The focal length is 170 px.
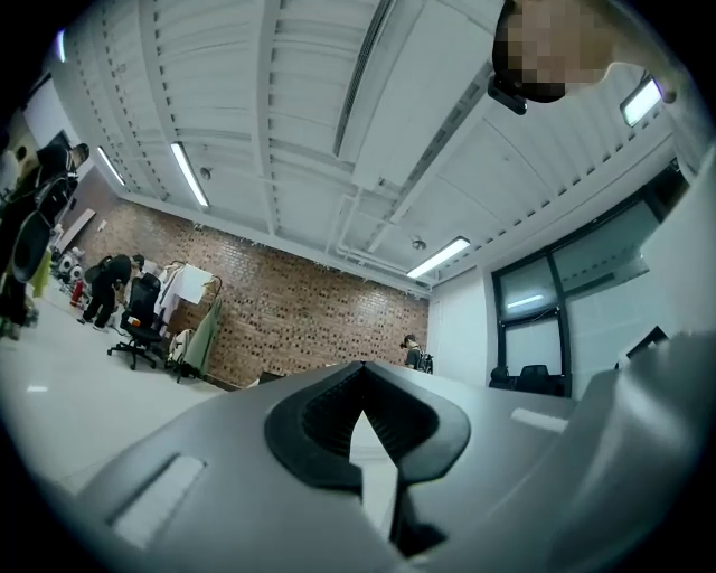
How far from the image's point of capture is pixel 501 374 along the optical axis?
1343 mm

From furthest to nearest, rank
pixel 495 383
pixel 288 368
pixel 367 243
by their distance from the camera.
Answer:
pixel 367 243
pixel 288 368
pixel 495 383

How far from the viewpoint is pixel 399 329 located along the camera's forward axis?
2985mm

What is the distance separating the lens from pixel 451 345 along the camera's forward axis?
244.9cm

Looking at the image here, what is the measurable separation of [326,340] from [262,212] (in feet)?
7.908

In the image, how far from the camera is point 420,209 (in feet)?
6.499

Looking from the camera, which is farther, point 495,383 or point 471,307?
point 471,307

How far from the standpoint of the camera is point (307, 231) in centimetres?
284.2

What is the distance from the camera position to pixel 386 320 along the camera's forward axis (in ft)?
9.701

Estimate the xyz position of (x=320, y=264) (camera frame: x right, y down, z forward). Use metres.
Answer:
(-0.702, -0.332, 2.919)

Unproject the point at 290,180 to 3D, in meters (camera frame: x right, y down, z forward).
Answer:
(-0.913, -1.343, 1.911)

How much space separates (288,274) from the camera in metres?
2.674

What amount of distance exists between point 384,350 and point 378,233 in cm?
192.5

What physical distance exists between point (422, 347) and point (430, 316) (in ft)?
2.110

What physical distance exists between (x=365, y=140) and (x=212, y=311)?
2.571 meters

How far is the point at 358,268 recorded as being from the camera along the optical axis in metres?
3.043

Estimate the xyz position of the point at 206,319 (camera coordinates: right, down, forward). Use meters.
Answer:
(-1.952, 0.459, 1.678)

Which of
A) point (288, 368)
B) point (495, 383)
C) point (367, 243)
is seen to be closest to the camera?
point (495, 383)

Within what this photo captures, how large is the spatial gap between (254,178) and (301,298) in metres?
1.836

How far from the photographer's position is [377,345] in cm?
275.4

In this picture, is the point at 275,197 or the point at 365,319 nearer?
the point at 275,197

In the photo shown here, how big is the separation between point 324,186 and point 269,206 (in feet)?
3.114

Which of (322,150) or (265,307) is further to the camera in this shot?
(265,307)
